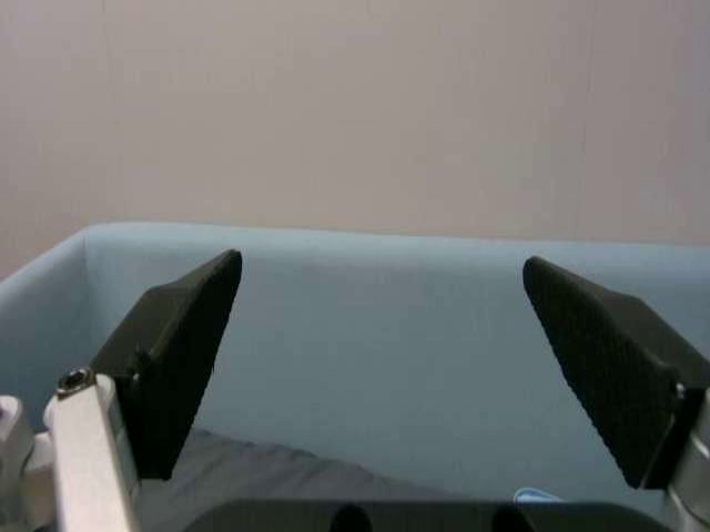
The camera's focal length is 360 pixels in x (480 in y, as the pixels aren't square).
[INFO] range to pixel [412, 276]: 28.0 inches.
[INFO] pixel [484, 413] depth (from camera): 28.1 inches.
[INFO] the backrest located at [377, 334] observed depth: 29.6 inches.
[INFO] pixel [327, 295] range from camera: 30.4 inches.
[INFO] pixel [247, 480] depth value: 30.4 inches.
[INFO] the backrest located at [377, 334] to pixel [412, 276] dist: 4.7 inches.
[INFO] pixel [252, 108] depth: 33.9 inches.
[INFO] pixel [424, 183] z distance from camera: 30.4 inches.
